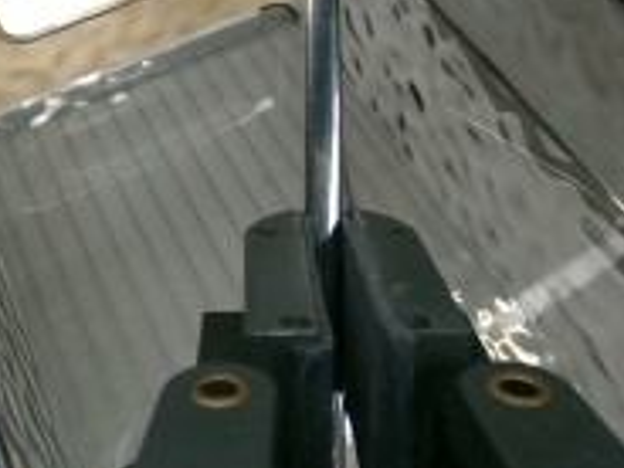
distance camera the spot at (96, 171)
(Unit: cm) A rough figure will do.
27

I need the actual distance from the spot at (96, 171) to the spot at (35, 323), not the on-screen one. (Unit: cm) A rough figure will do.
6

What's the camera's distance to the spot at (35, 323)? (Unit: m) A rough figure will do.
0.24

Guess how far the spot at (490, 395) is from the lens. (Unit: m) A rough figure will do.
0.07

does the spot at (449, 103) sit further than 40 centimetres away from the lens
Nope.

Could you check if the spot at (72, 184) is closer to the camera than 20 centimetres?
Nope.

